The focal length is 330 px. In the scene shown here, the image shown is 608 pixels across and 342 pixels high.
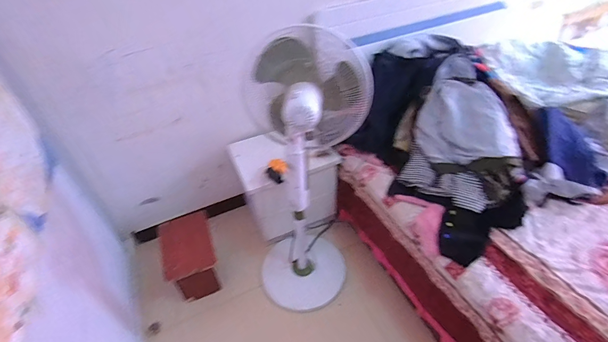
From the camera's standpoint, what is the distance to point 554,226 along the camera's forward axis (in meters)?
1.237

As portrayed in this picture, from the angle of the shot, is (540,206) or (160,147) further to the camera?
(160,147)

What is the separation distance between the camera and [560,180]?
50.67 inches

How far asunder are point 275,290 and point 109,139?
3.509 feet

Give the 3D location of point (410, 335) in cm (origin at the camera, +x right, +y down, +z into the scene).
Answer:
(46.6, 72.1, 146.6)

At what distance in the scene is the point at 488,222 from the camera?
124.7cm

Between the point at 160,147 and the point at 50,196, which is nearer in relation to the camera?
the point at 50,196

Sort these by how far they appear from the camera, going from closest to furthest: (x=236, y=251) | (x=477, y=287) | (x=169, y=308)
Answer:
(x=477, y=287), (x=169, y=308), (x=236, y=251)

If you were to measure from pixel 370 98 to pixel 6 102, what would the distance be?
115.7 centimetres

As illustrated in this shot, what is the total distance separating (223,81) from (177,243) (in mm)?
826

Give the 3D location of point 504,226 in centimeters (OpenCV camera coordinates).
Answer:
(74.4, 20.7, 124.0)

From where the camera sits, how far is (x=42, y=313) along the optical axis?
2.765 ft

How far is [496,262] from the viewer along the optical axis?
1148 mm

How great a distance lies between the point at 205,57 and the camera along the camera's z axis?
1.599 meters

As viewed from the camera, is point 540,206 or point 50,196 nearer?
point 50,196

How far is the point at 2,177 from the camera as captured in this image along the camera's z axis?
34.73 inches

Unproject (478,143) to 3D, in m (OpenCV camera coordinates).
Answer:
(0.682, -0.107, 1.303)

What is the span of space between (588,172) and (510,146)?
0.365 metres

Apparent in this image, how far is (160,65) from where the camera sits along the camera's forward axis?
154.9 cm

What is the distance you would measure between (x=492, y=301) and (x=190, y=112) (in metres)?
1.549

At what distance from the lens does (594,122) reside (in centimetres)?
151.2

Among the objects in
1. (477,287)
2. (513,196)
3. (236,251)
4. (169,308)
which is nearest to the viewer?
(477,287)

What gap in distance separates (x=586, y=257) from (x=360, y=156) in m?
0.923
